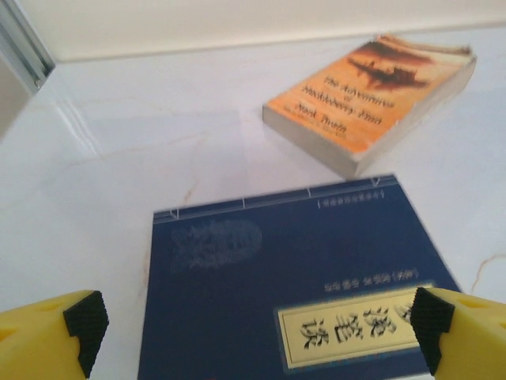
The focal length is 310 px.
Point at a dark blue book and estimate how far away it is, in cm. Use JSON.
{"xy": [261, 270], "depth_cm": 19.6}
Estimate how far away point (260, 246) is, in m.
0.207
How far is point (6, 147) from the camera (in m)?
0.304
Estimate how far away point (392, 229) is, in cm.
20.5
